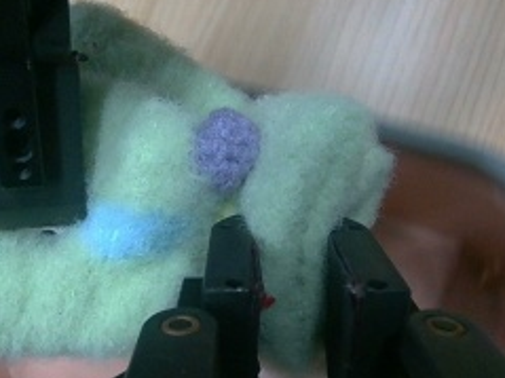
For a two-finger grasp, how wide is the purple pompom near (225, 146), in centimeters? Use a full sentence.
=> From the image, the width of the purple pompom near (225, 146) is estimated at 1.5 centimeters.
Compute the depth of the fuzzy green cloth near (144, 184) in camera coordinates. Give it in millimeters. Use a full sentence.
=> From the lens, the fuzzy green cloth near (144, 184) is about 95 millimeters away.
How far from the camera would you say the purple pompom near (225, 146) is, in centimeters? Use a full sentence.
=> The purple pompom near (225, 146) appears at a camera distance of 9.7 centimeters.
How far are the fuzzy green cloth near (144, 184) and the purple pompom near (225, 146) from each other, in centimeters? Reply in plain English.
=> Straight-line distance, the fuzzy green cloth near (144, 184) to the purple pompom near (225, 146): 1.9 centimeters.
